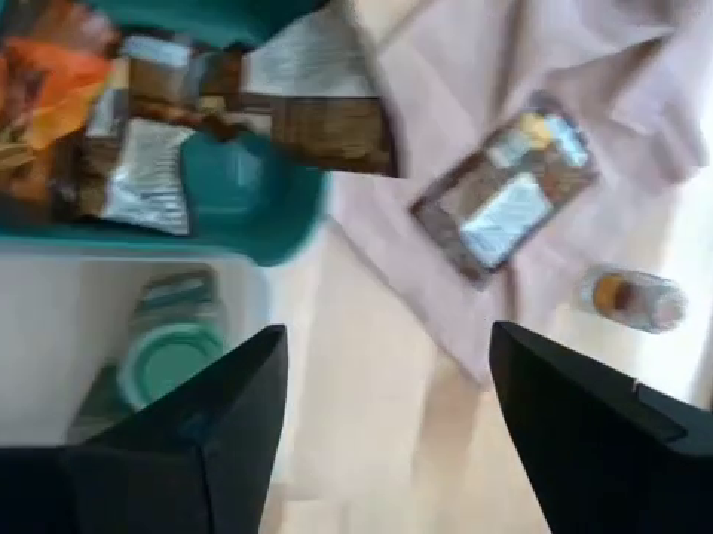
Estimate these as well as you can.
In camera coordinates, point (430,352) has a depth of thirty-six centimetres.
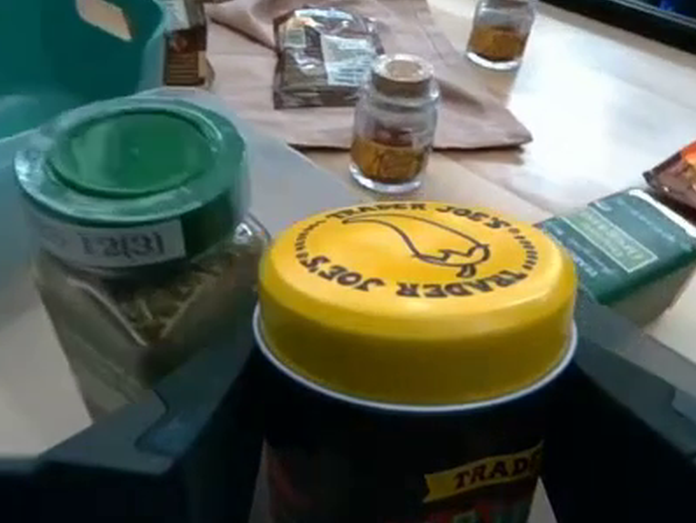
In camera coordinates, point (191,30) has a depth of thirty-one centimetres.
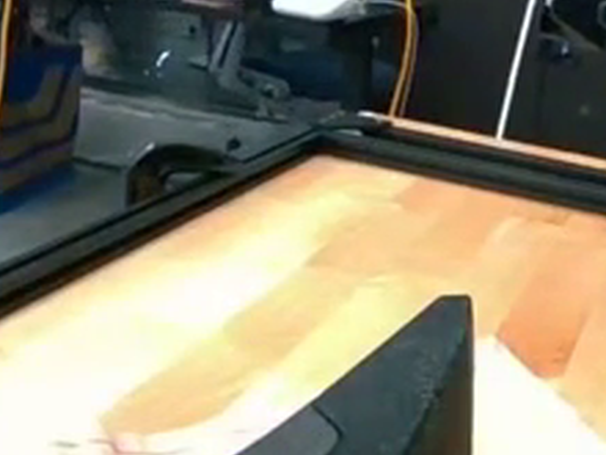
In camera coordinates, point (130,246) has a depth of sixty-three centimetres.
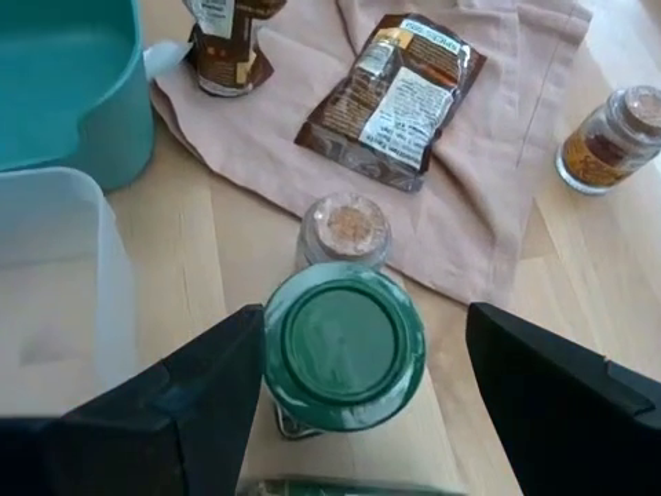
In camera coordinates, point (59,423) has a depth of four centimetres.
